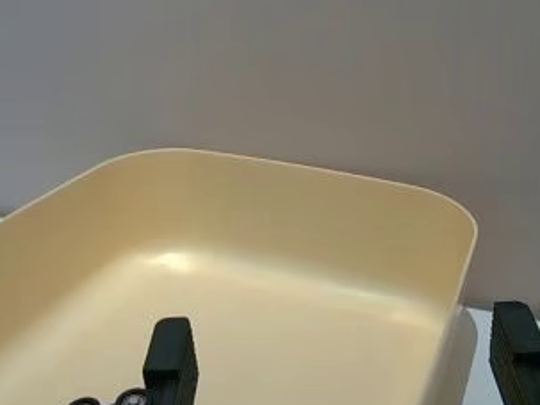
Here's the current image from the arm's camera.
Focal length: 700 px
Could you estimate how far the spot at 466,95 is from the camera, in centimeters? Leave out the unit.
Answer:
40.0
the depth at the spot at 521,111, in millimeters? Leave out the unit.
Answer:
392
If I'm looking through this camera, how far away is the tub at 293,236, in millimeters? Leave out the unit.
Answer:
463
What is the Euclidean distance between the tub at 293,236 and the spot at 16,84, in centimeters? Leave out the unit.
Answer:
22.8
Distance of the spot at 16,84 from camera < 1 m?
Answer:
yes
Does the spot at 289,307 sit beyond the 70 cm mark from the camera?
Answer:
no
